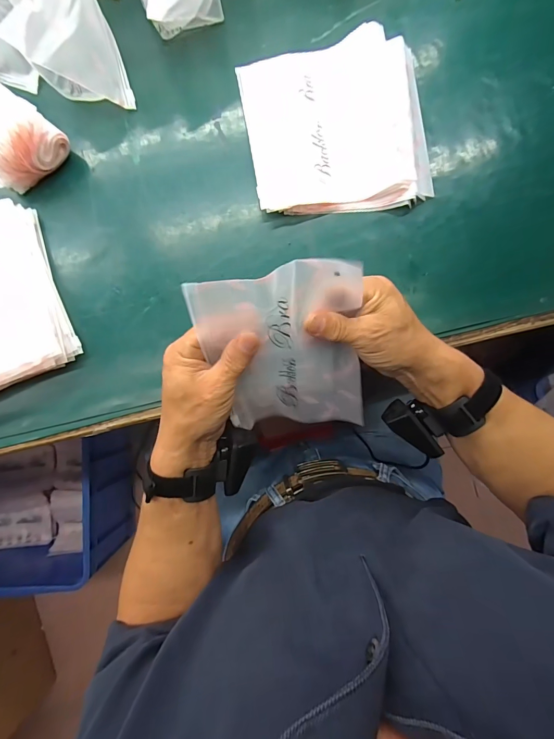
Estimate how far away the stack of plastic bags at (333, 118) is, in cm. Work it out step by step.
Opposite edges: (358, 26), (390, 209)
True size ≈ 21.4 cm
Size in pixels = √((390 - 358)² + (209 - 26)²) = 186 px
Focal length ≈ 350 px
Distance from the camera = focal length · true size / size in pixels = 350 · 21.4 / 186 = 40.3 cm
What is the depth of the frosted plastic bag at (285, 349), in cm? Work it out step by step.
Opposite edges: (182, 293), (362, 293)
True size ≈ 17.0 cm
Size in pixels = 362 - 182 = 180 px
Distance from the camera = focal length · true size / size in pixels = 350 · 17.0 / 180 = 33.1 cm
